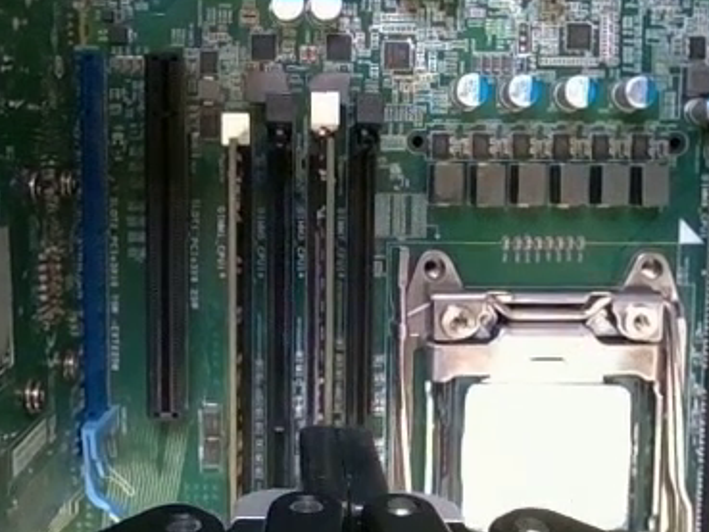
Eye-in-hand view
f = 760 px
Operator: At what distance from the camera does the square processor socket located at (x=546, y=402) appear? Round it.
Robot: 8in
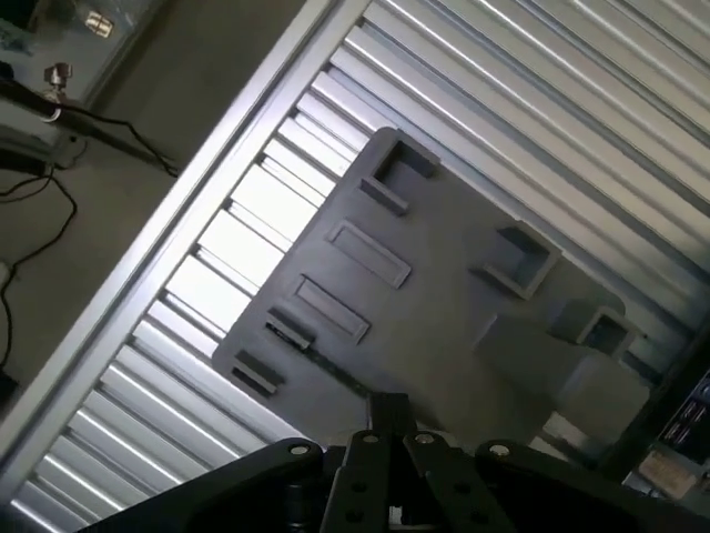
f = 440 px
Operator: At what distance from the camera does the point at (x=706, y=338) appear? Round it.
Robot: 12in
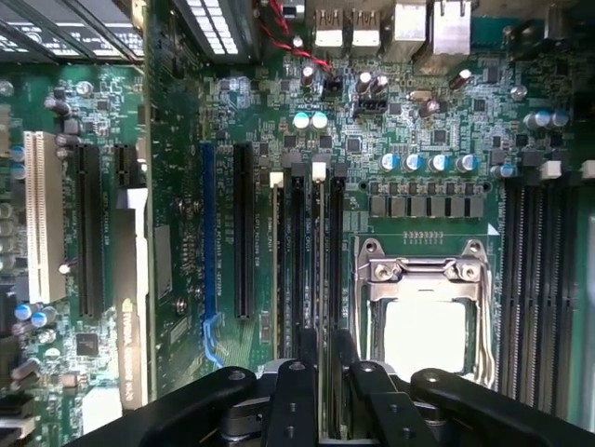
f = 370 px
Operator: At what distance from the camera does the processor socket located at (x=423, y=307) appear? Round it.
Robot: 8in
